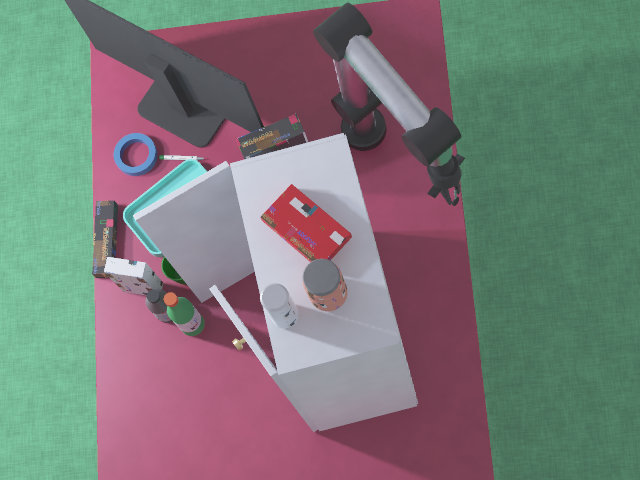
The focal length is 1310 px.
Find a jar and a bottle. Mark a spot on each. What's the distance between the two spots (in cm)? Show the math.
Jar: pixel (324, 285), depth ≈ 238.0 cm
Bottle: pixel (184, 314), depth ≈ 301.0 cm
Gap in the image plane ≈ 33.2 cm
Depth gap = 301.0 - 238.0 = 63.0 cm
Total distance = √(gap in the image plane² + depth gap²) = √(33.2² + 63.0²) = 71.2 cm
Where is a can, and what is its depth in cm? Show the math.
Pixel: (279, 305)
Opposite edges: (267, 312), (291, 299)
Size in pixels = √((291 - 267)² + (312 - 299)²) = 27 px
True size ≈ 4.9 cm
Distance = focal length · true size / size in pixels = 1310 · 4.9 / 27 = 237.7 cm
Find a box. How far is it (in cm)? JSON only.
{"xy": [132, 276], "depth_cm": 303.9}
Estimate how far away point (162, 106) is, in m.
3.35
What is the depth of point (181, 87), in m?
3.20
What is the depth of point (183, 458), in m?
3.06
